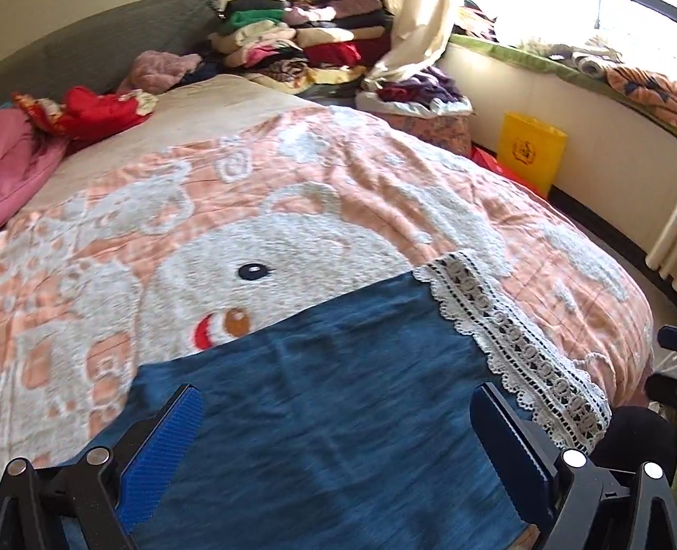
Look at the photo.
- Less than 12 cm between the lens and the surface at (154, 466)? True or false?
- True.
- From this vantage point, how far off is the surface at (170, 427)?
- The depth is 8.1 cm.
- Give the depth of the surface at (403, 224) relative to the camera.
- That's 34.6 cm.
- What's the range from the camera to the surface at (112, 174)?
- The depth is 46.7 cm.
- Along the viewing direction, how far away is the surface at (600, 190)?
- Depth: 112.6 cm.
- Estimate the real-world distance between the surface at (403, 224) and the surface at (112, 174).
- Straight line: 49.5 cm.
